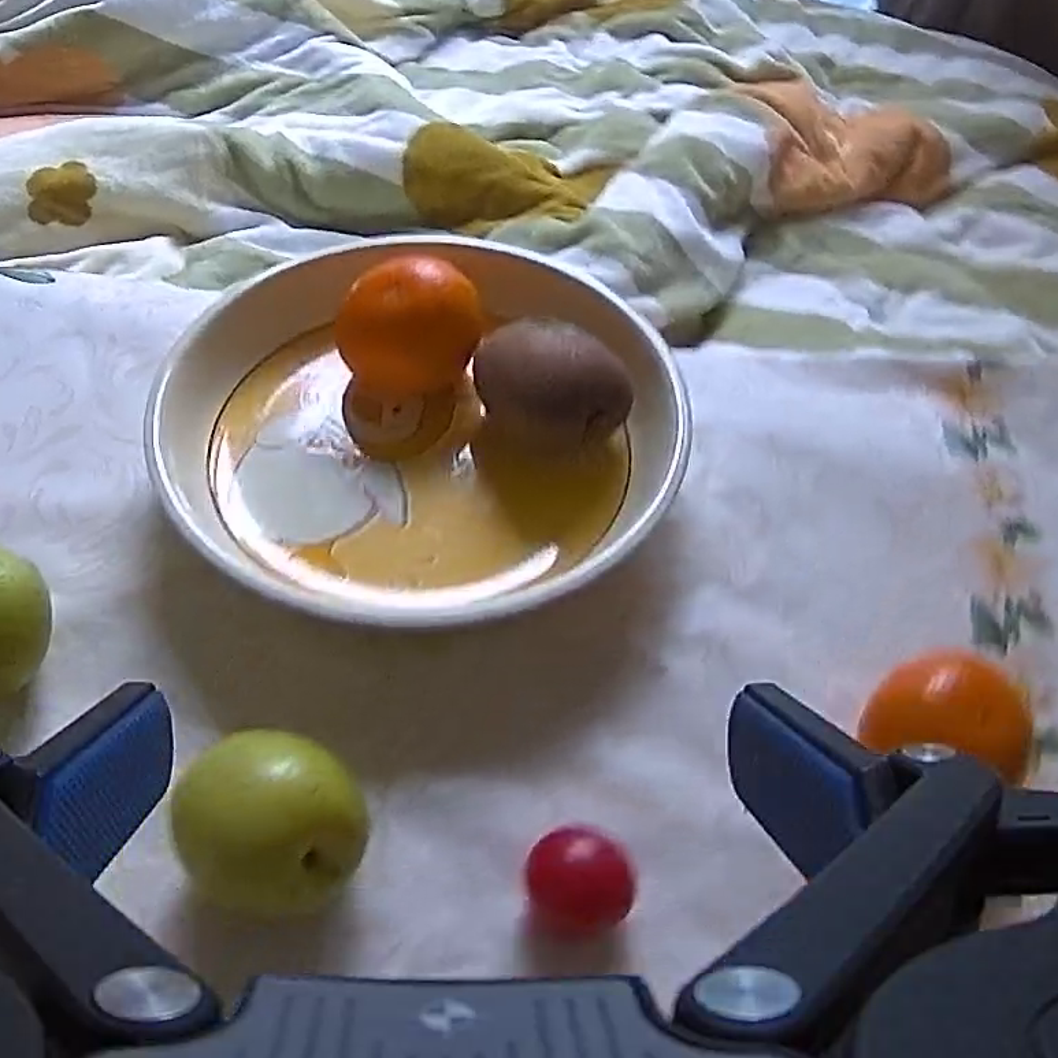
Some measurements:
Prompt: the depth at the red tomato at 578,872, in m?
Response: Roughly 0.254 metres from the viewpoint.

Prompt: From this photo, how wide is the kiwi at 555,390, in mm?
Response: Approximately 57 millimetres.

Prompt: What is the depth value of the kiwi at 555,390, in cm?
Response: Roughly 35.5 centimetres from the viewpoint.

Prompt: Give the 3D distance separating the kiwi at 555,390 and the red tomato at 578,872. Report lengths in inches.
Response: They're about 6.6 inches apart.

